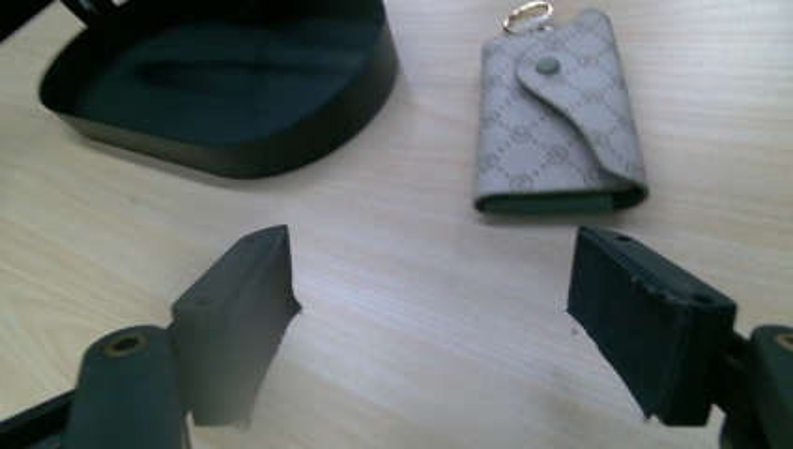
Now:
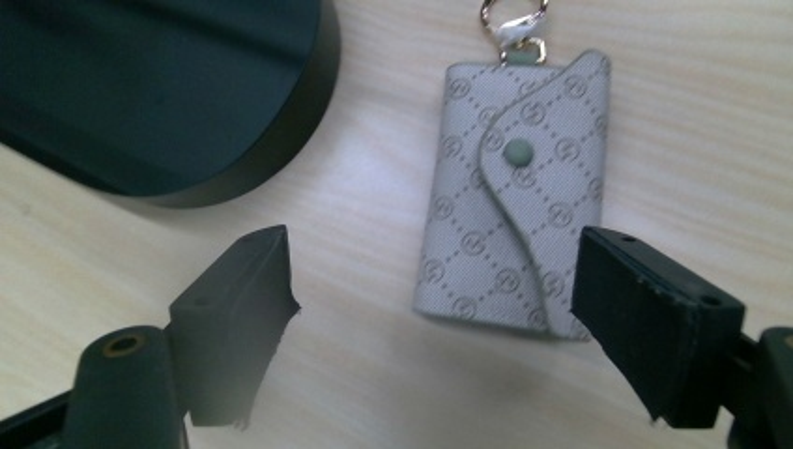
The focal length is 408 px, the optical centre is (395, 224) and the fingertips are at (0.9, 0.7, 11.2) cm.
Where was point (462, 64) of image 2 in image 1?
[494, 38]
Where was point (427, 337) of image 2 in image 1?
[489, 240]
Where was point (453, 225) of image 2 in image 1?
[501, 126]
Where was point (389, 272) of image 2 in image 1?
[449, 193]
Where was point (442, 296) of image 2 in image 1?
[499, 177]
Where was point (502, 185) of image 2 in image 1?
[538, 85]
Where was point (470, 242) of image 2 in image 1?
[518, 133]
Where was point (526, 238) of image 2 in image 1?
[567, 112]
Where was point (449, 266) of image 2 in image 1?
[502, 155]
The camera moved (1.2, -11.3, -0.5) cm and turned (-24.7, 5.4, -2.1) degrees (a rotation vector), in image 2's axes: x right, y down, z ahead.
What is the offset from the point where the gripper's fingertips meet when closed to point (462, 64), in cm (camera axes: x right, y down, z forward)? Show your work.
Match in image 1: (494, 38)
Lens distortion: small
With the camera's turn undone = (494, 38) rotated by (24.7, -5.4, 2.1) degrees = (496, -234)
Shift in y = -234 − 64 = -298 px
Pixels from centre = -234 − 224 = -458 px
Depth = (focal length × move down − pixels from centre × move ahead) ÷ shift = (408 × (-11.3) − (-458) × (-0.5)) ÷ (-298) = (-4610.4 − 229) ÷ (-298) = -4839.4 ÷ (-298) = 16.2 cm
Right of the camera = (x − centre x) × depth ÷ focal length = (462 − 395) × 16.2 ÷ 408 = 2.7 cm
Down from the camera = (y − centre y) × depth ÷ focal length = (64 − 224) × 16.2 ÷ 408 = -6.4 cm
Offset = (right, down, depth) − fingertips = (2.7, -6.4, 16.2) − (0.9, 0.7, 11.2) = (1.8, -7.1, 5.0) cm
Would closing now pinch that exact spot? no
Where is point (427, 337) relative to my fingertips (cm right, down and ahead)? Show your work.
Match in image 1: (489, 240)
Lens distortion: small
With the camera's turn undone = (489, 240) rotated by (24.7, -5.4, 2.1) degrees = (457, 60)
Shift in y = 60 − 337 = -277 px
Pixels from centre = 60 − 224 = -164 px
Depth = (focal length × move down − pixels from centre × move ahead) ÷ shift = (408 × (-11.3) − (-164) × (-0.5)) ÷ (-277) = (-4610.4 − 82) ÷ (-277) = -4692.4 ÷ (-277) = 16.9 cm
Right of the camera = (x − centre x) × depth ÷ focal length = (427 − 395) × 16.9 ÷ 408 = 1.3 cm
Down from the camera = (y − centre y) × depth ÷ focal length = (337 − 224) × 16.9 ÷ 408 = 4.7 cm
Offset = (right, down, depth) − fingertips = (1.3, 4.7, 16.9) − (0.9, 0.7, 11.2) = (0.4, 4.0, 5.7) cm
Would closing now pinch that exact spot? no
